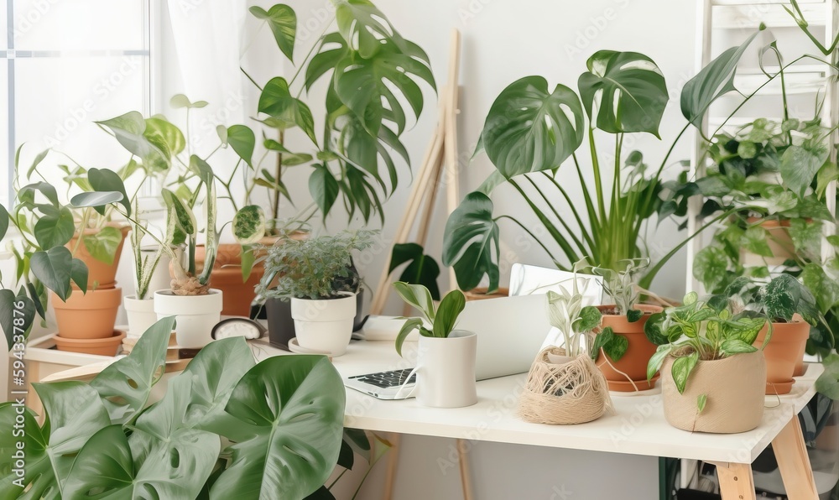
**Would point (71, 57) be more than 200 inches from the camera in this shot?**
No

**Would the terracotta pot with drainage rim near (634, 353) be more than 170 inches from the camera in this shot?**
No

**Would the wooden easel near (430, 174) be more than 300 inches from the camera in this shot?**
No

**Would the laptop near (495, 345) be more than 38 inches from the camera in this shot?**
Yes

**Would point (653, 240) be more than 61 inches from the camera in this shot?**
Yes

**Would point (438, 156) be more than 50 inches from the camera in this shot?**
Yes

